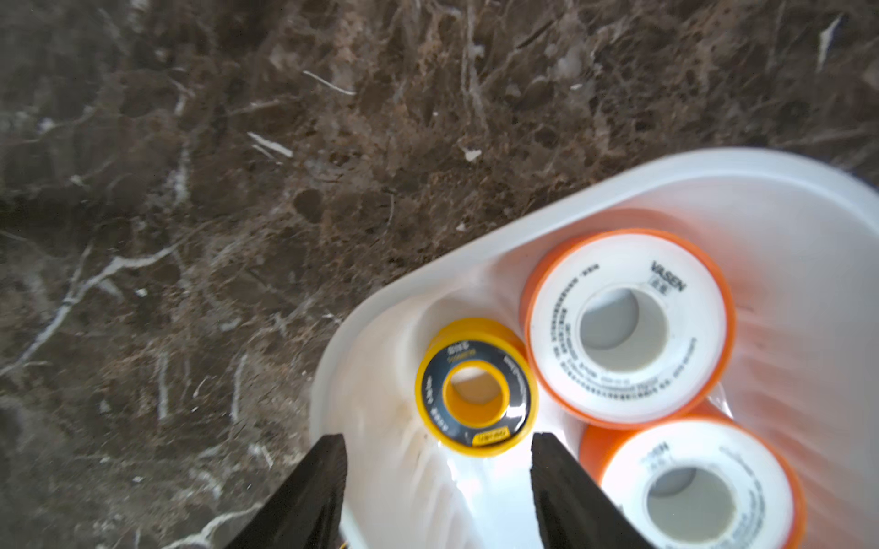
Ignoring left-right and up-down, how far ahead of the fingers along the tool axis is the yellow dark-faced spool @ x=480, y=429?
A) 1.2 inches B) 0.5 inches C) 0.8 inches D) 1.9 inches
A) 1.2 inches
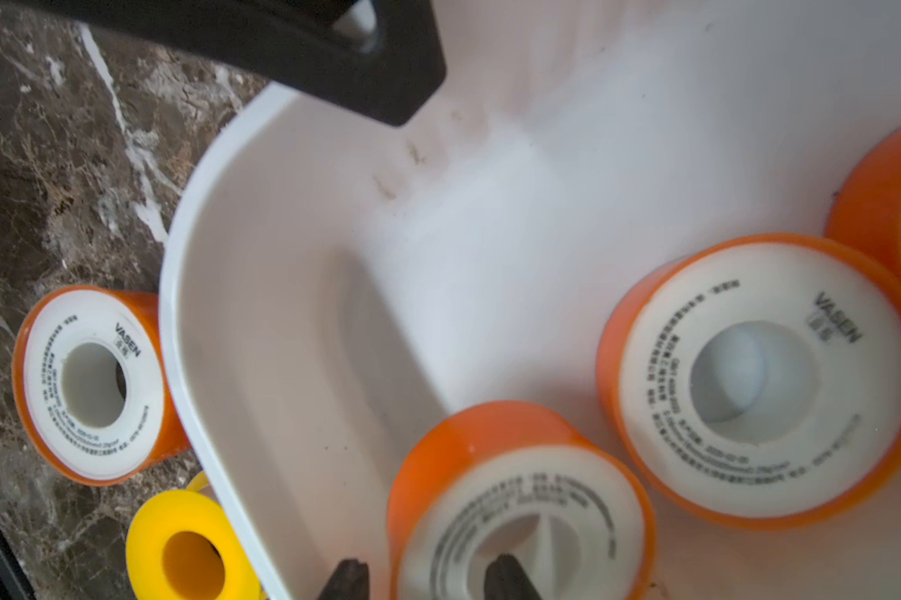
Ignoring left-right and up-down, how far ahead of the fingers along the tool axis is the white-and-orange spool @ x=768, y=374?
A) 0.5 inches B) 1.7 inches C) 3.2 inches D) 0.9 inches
B) 1.7 inches
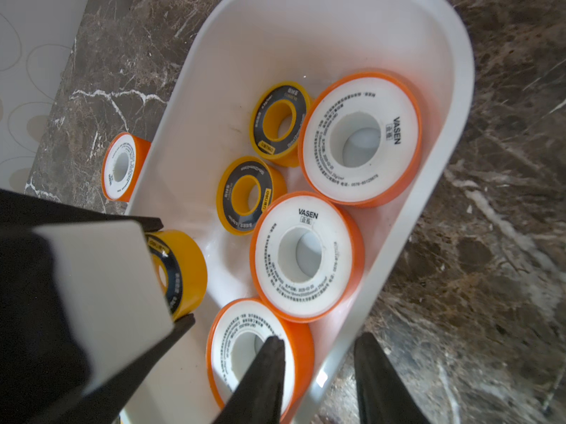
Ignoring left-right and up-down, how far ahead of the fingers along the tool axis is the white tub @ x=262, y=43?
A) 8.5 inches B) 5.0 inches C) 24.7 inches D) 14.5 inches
B) 5.0 inches
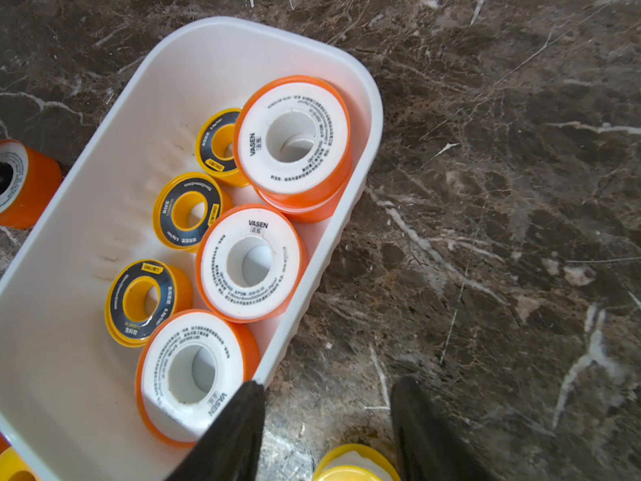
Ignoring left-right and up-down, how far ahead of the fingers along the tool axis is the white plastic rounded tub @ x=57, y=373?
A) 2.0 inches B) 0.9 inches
A) 2.0 inches
